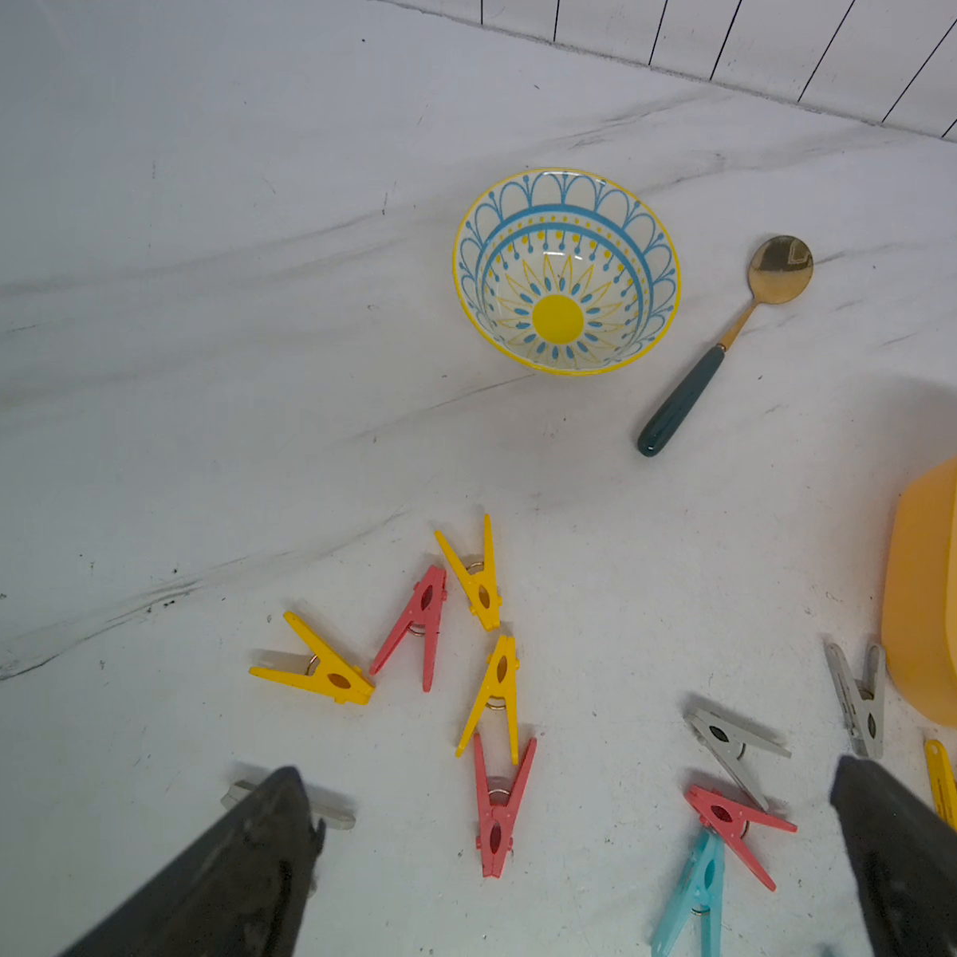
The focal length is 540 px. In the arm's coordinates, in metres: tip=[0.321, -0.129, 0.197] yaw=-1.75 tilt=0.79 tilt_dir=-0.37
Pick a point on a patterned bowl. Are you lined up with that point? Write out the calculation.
Patterned bowl: at (563, 247)
Spot straight below the gripper: (488, 706)
Error right in the image ≈ 0.037 m
Error up in the image ≈ 0.243 m
Image right, in the arm's axes = (cos(yaw), sin(yaw)) = (cos(-1.75), sin(-1.75)) = (-0.178, -0.984)
Image up, in the arm's axes = (-sin(yaw), cos(yaw)) = (0.984, -0.178)
Move = error right · image right + error up · image up = 0.037 · (-0.178, -0.984) + 0.243 · (0.984, -0.178) = (0.233, -0.080) m
Target = tip + move = (0.321, -0.129) + (0.233, -0.080) = (0.554, -0.209) m
Distance to move = √(0.233² + (-0.080)²) = 0.246 m
Lined up (within 0.02 m)? 0.246 ≥ 0.02, so no
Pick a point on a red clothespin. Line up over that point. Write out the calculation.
Red clothespin: at (722, 815)
Spot straight below the gripper: (488, 706)
Error right in the image ≈ 0.117 m
Error up in the image ≈ -0.049 m
Image right, in the arm's axes = (cos(yaw), sin(yaw)) = (cos(-1.75), sin(-1.75)) = (-0.178, -0.984)
Image up, in the arm's axes = (-sin(yaw), cos(yaw)) = (0.984, -0.178)
Move = error right · image right + error up · image up = 0.117 · (-0.178, -0.984) + (-0.049) · (0.984, -0.178) = (-0.069, -0.106) m
Target = tip + move = (0.321, -0.129) + (-0.069, -0.106) = (0.252, -0.235) m
Distance to move = √((-0.069)² + (-0.106)²) = 0.126 m
Lined up before the move (within 0.02 m)? 0.126 ≥ 0.02, so no
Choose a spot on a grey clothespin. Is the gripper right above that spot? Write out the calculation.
Grey clothespin: at (722, 735)
Spot straight below the gripper: (488, 706)
Error right in the image ≈ 0.120 m
Error up in the image ≈ -0.015 m
Image right, in the arm's axes = (cos(yaw), sin(yaw)) = (cos(-1.75), sin(-1.75)) = (-0.178, -0.984)
Image up, in the arm's axes = (-sin(yaw), cos(yaw)) = (0.984, -0.178)
Move = error right · image right + error up · image up = 0.120 · (-0.178, -0.984) + (-0.015) · (0.984, -0.178) = (-0.036, -0.115) m
Target = tip + move = (0.321, -0.129) + (-0.036, -0.115) = (0.285, -0.244) m
Distance to move = √((-0.036)² + (-0.115)²) = 0.121 m
Lined up (within 0.02 m)? 0.121 ≥ 0.02, so no
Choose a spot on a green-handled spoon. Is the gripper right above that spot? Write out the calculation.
Green-handled spoon: at (781, 261)
Spot straight below the gripper: (488, 706)
Error right in the image ≈ 0.181 m
Error up in the image ≈ 0.250 m
Image right, in the arm's axes = (cos(yaw), sin(yaw)) = (cos(-1.75), sin(-1.75)) = (-0.178, -0.984)
Image up, in the arm's axes = (-sin(yaw), cos(yaw)) = (0.984, -0.178)
Move = error right · image right + error up · image up = 0.181 · (-0.178, -0.984) + 0.250 · (0.984, -0.178) = (0.214, -0.223) m
Target = tip + move = (0.321, -0.129) + (0.214, -0.223) = (0.535, -0.352) m
Distance to move = √(0.214² + (-0.223)²) = 0.309 m
Lined up (within 0.02 m)? 0.309 ≥ 0.02, so no
